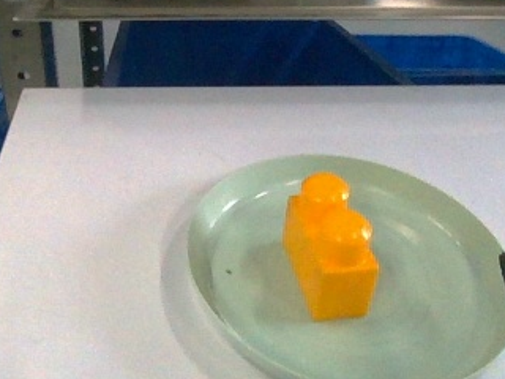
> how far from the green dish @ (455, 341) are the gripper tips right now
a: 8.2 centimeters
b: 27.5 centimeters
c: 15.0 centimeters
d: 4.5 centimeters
b
